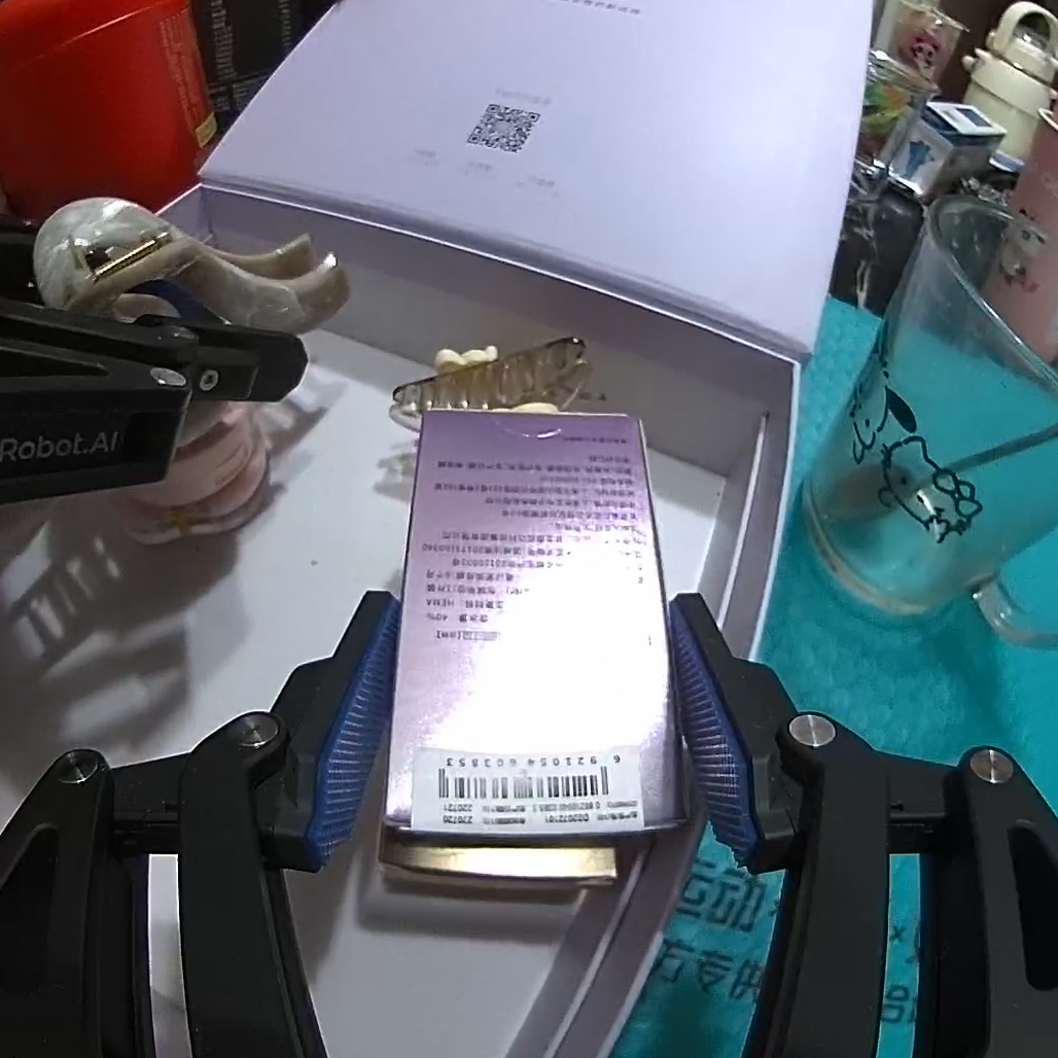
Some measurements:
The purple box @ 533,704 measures 4.7cm across.
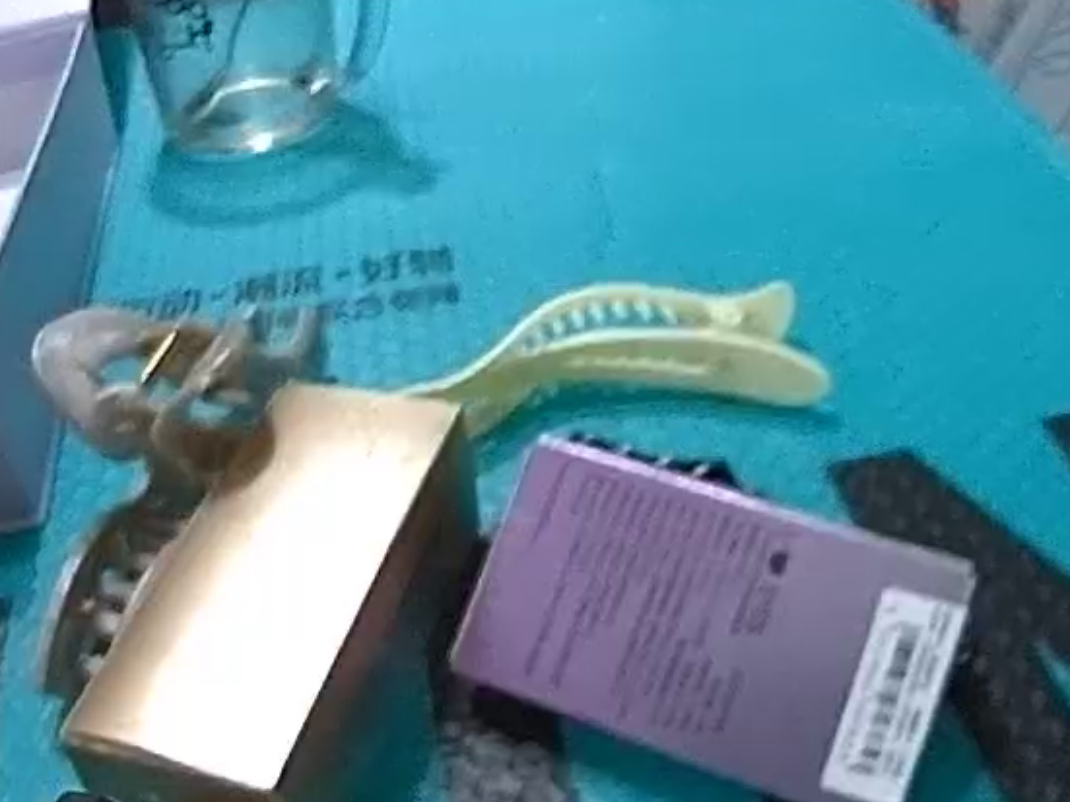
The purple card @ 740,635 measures 4.9cm across.
